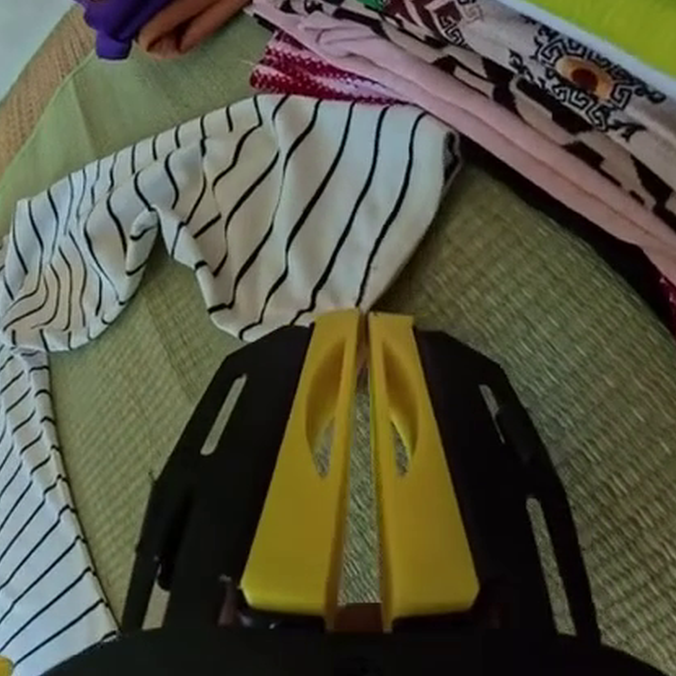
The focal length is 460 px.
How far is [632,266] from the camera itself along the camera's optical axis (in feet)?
0.55

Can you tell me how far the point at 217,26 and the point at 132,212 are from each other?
0.639 feet

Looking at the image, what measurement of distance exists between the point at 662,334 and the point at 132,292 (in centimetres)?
32.7

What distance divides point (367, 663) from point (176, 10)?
0.46 m

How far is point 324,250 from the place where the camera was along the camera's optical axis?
24.3 centimetres

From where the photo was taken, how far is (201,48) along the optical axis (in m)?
0.36

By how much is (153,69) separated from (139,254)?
0.720ft

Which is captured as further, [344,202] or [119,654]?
[344,202]

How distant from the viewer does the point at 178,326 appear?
0.28 m

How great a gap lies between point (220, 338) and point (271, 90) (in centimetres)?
18.0

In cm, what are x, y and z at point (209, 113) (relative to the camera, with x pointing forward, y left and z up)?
(33.4, 10.5, 17.9)

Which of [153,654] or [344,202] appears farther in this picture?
[344,202]

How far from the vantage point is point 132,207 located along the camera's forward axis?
31.9 cm

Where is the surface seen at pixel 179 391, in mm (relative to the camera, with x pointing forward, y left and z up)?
(277, 99, -34)

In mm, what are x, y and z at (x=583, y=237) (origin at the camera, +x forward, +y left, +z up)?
(183, -110, 45)

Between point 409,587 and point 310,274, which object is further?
point 310,274

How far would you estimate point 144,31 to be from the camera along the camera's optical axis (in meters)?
0.33

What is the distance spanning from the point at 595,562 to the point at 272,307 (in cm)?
20.3

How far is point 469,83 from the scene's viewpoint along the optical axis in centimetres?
18.4

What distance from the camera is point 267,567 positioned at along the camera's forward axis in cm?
6.3

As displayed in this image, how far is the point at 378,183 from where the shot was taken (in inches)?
9.38
